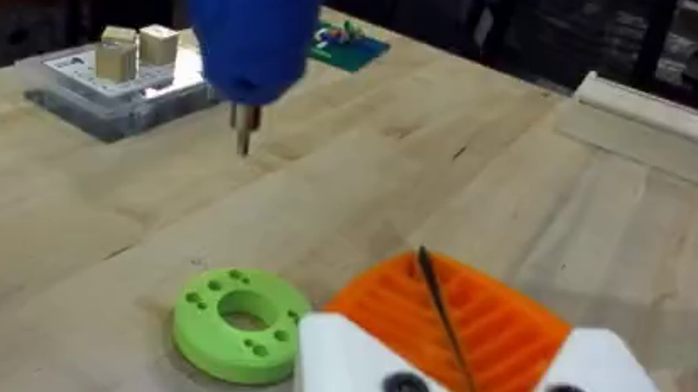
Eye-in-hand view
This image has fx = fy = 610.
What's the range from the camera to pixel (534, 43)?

197.6 cm

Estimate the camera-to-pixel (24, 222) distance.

42.2 cm

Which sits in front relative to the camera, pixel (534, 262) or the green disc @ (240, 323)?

the green disc @ (240, 323)

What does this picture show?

It shows a wooden tabletop with a green ring-shaped part, an orange and white gripper in the foreground, and a few other items further back.

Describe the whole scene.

A pale wooden work table fills most of the view, with a bright green ring with holes lying near an orange ribbed gripper piece with white sides. A blurry blue object with a metal tip hangs above the table. Towards the back are a clear plastic case with small wooden blocks on it and a dark green sheet with small colourful pieces.

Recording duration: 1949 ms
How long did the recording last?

The recording lasted 1949 ms.

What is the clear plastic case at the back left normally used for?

A case like that is normally used to store and organise small items.

